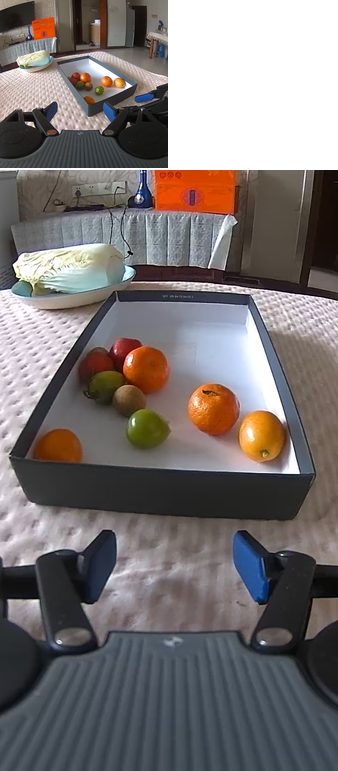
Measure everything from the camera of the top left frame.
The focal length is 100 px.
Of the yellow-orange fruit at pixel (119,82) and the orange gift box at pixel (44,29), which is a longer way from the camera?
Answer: The more distant is the orange gift box.
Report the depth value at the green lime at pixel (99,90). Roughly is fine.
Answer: Estimated at 28 centimeters.
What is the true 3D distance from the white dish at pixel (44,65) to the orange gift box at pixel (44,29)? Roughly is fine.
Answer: Approximately 142 centimeters.
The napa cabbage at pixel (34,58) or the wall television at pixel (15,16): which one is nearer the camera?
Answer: Looks like the napa cabbage.
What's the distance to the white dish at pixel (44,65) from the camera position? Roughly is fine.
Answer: Maybe 44 centimeters.
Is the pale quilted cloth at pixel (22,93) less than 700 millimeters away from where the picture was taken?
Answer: Yes.
